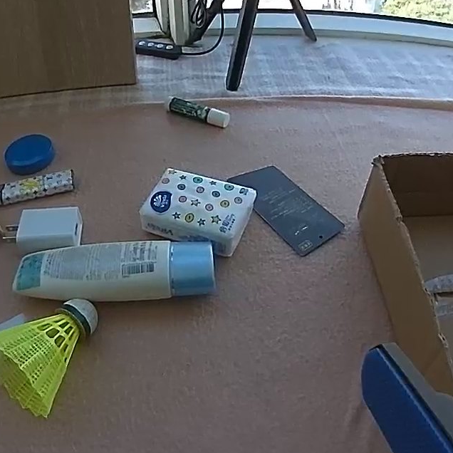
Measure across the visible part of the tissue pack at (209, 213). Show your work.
Actual span: about 7.8 cm
Edge pixels: (149, 193), (246, 226)
Apparent span = sqrt((246 - 149)^2 + (226 - 193)^2) = 102 px
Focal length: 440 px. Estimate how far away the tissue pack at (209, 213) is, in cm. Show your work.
Distance from the camera = focal length * actual span / apparent span = 440 * 7.8 / 102 = 33.6 cm
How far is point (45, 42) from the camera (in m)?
0.474
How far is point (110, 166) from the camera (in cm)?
40.6
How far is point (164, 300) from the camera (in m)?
0.306
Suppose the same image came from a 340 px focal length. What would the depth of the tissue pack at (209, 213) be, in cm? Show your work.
Distance from the camera = focal length * actual span / apparent span = 340 * 7.8 / 102 = 26.0 cm
